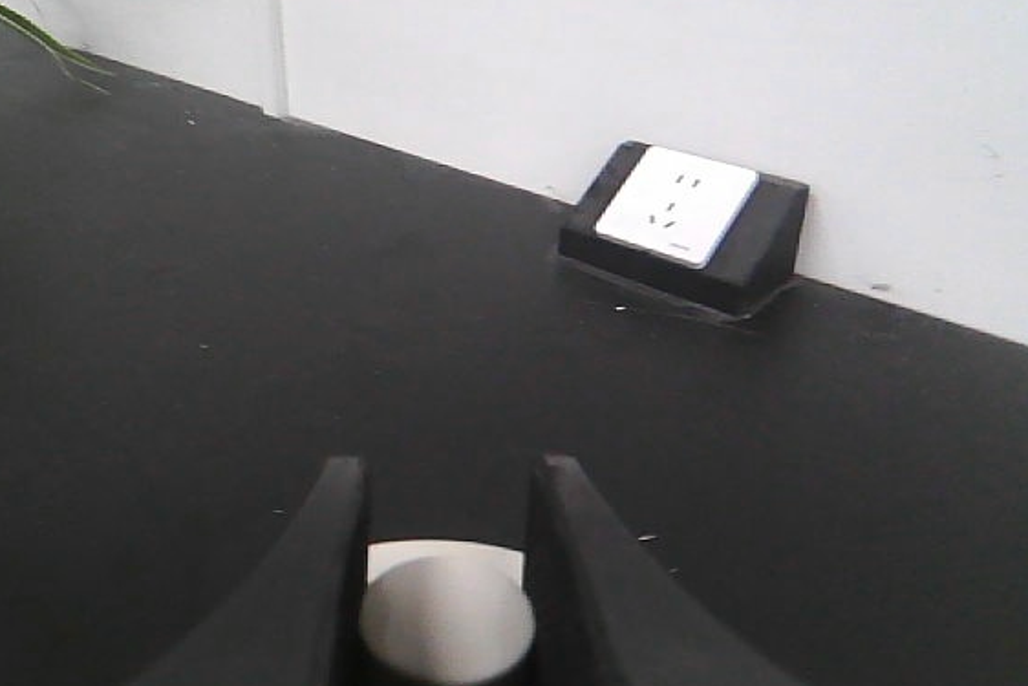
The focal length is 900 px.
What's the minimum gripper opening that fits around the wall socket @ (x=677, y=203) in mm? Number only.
85
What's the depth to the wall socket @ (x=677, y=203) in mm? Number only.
634
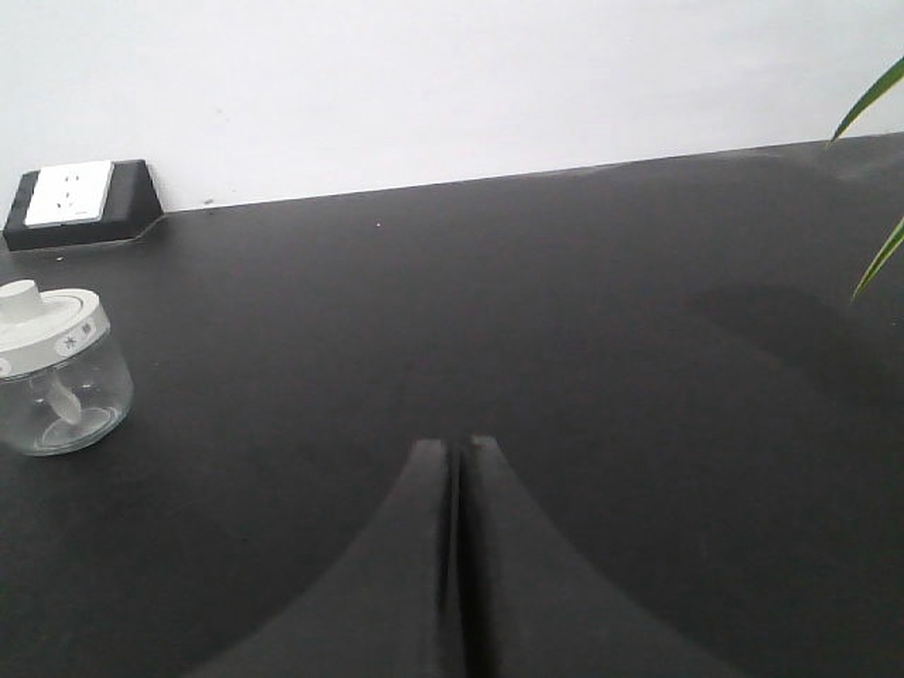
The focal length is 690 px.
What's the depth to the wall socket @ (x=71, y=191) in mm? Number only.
800
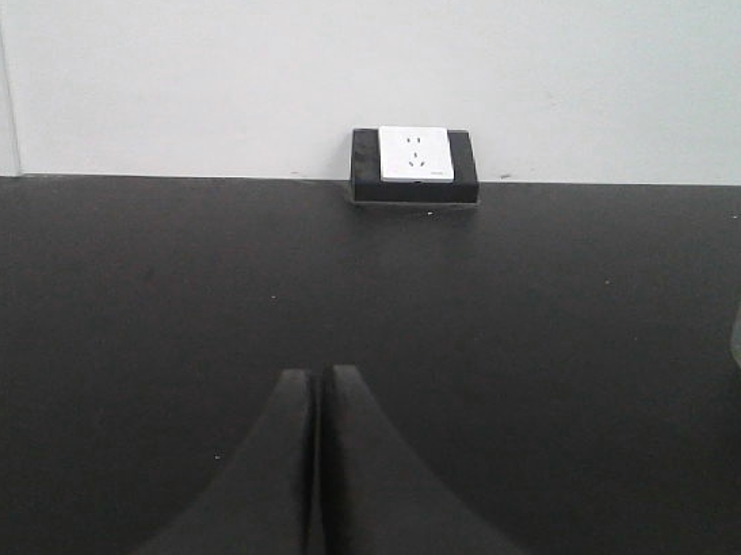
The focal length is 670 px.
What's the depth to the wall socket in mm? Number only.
806
